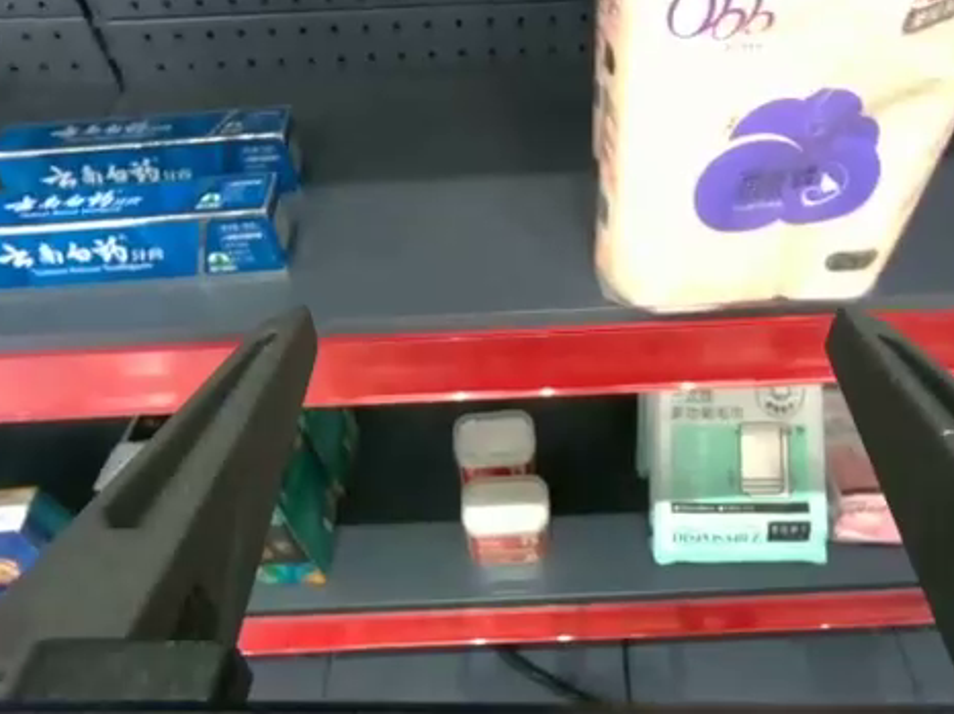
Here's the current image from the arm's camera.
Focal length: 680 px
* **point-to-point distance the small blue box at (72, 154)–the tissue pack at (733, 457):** 0.595 m
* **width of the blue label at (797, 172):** 0.078 m
